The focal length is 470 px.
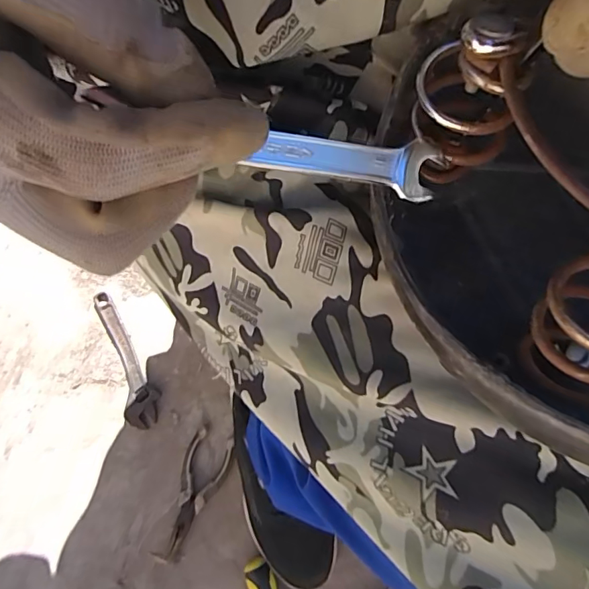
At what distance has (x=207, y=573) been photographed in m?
0.570

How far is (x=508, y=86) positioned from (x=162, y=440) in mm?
572

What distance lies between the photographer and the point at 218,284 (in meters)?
0.237

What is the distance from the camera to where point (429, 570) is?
0.197m

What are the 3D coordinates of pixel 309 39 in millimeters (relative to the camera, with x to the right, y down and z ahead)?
(6, -100, 184)

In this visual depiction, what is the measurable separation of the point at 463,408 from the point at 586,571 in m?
0.066

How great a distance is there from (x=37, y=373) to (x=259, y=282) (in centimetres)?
52.8

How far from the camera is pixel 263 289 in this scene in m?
0.229

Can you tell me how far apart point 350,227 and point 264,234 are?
40 mm

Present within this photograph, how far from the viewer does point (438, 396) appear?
190 millimetres

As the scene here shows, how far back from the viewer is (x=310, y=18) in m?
0.178

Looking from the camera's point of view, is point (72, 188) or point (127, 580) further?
point (127, 580)

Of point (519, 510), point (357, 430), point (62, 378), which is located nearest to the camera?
point (519, 510)

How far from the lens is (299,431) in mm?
233

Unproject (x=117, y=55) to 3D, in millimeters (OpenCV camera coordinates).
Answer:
(-48, -65, 127)

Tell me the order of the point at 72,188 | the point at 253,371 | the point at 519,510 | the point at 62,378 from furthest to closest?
the point at 62,378 > the point at 253,371 > the point at 519,510 > the point at 72,188

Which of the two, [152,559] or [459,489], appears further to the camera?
[152,559]

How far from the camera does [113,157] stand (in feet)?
0.397

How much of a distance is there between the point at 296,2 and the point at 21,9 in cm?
9.4

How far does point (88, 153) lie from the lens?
0.119m

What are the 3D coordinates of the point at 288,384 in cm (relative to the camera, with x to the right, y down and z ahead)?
(-0.3, 4.7, 24.3)

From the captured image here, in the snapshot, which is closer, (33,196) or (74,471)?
(33,196)

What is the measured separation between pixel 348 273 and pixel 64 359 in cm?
54.5
